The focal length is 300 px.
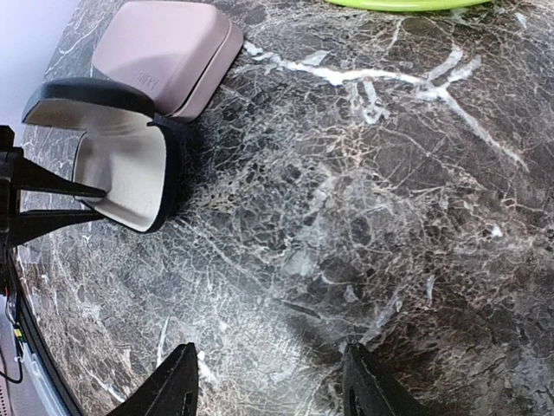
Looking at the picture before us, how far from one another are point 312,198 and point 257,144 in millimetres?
40

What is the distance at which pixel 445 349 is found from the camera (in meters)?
0.086

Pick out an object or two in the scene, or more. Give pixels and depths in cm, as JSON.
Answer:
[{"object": "pink case", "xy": [165, 48], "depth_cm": 14.5}, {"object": "black case", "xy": [122, 165], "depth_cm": 19.2}]

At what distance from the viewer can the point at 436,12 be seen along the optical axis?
0.328 ft

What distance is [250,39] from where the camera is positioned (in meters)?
0.154

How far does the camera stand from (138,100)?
123mm

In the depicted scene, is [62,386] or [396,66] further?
[62,386]

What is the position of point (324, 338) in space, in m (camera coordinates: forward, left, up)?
(0.111, -0.022, -0.052)

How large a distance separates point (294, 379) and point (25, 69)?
0.741 meters

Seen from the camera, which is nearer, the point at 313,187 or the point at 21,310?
the point at 313,187

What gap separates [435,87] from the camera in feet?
0.326

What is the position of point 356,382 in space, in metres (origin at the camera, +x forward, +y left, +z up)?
(0.080, -0.028, -0.055)

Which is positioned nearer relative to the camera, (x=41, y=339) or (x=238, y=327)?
(x=238, y=327)

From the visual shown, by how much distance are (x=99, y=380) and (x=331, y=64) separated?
0.938 ft

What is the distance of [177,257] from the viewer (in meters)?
0.158

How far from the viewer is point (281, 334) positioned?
120mm

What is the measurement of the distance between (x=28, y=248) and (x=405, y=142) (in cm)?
47.2

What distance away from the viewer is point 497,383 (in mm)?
72
